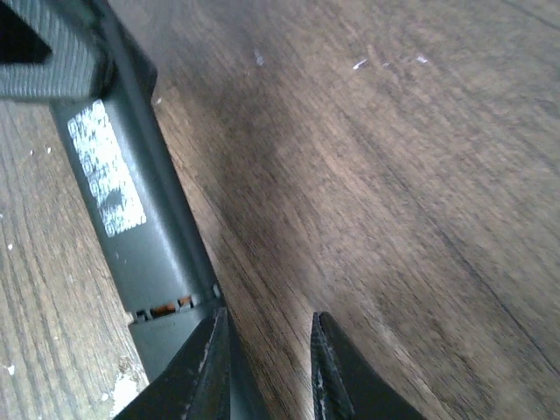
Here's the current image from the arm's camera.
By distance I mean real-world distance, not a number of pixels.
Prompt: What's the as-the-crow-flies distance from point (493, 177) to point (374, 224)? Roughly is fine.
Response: roughly 4 cm

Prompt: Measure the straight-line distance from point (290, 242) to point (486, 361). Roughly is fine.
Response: Approximately 7 cm.

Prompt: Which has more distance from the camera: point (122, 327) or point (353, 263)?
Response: Point (122, 327), I'd say.

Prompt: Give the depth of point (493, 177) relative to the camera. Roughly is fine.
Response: Approximately 11 cm.

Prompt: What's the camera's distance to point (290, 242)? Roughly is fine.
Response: Estimated at 14 cm.

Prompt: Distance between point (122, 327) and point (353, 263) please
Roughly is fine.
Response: Close to 11 cm.

